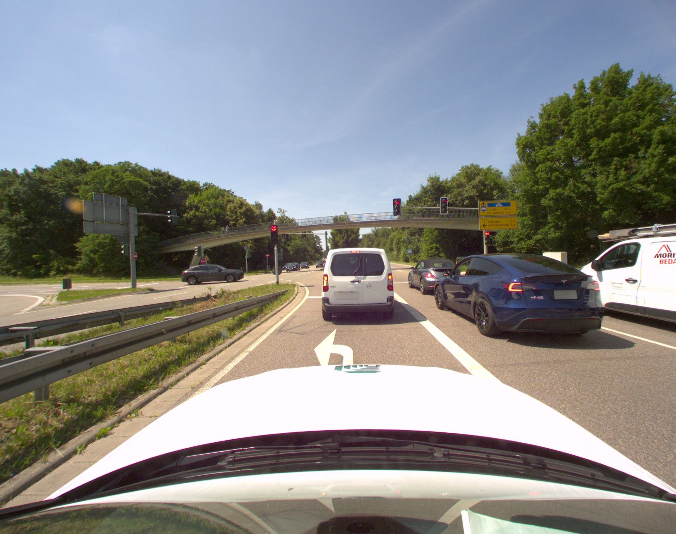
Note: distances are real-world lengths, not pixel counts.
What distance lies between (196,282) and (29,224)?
147 feet

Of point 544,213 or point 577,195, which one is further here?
point 544,213

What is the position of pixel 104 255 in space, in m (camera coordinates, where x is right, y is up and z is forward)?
(-35.27, 1.82, 45.14)

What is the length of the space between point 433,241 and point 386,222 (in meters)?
13.9

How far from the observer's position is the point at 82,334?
636 cm

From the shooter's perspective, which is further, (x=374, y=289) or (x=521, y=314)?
(x=374, y=289)

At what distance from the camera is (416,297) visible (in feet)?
34.9

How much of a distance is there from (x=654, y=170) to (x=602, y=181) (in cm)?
219

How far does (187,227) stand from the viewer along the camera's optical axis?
5257 cm

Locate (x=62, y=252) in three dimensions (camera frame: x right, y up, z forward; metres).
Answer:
(-45.56, 2.44, 49.69)

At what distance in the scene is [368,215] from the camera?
36.3m

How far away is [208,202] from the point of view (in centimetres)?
5928

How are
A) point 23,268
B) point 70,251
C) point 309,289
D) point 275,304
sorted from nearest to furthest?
1. point 275,304
2. point 309,289
3. point 23,268
4. point 70,251

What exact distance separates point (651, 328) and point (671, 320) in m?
0.38

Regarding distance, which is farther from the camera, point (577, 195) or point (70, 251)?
point (70, 251)

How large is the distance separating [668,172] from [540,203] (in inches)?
322

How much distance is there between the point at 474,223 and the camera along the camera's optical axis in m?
32.7

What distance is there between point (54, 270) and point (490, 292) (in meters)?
63.2

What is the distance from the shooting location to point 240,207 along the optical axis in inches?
2424

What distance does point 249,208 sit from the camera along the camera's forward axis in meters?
61.0

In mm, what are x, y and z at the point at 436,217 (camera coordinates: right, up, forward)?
(14117, 7081, 39540)

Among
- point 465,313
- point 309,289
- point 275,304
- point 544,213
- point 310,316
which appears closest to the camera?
point 465,313

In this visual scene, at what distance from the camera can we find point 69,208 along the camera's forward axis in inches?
1877
